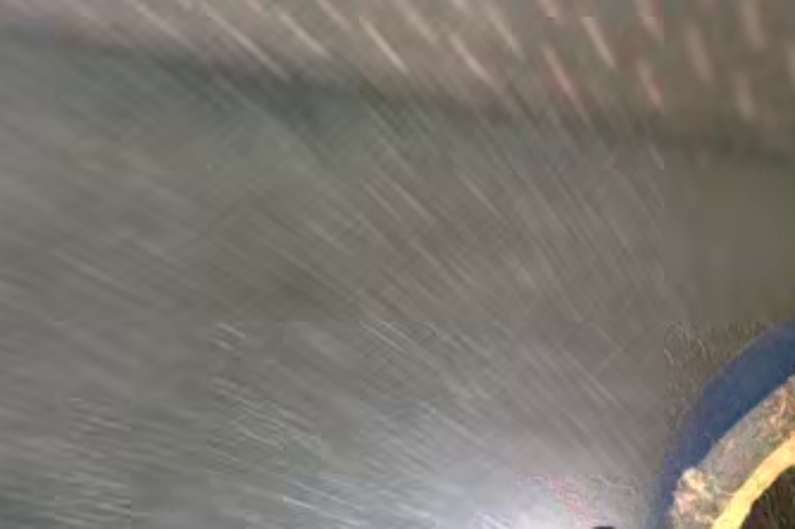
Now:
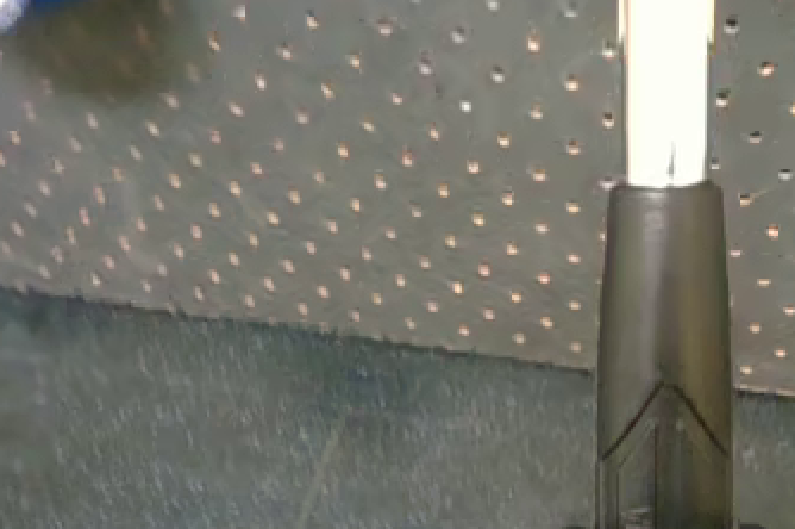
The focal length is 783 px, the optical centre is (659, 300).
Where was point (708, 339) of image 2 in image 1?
moved
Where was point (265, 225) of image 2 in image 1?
out of view
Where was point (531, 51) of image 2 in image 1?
out of view
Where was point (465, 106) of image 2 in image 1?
out of view
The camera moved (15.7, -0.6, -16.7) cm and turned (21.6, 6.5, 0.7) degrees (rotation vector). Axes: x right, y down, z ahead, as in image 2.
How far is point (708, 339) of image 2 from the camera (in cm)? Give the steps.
In image 1: it moved, so can't triangulate
Estimated depth ≈ 8.4 cm
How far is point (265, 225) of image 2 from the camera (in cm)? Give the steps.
In image 1: out of view, so can't triangulate
Estimated depth ≈ 33.6 cm
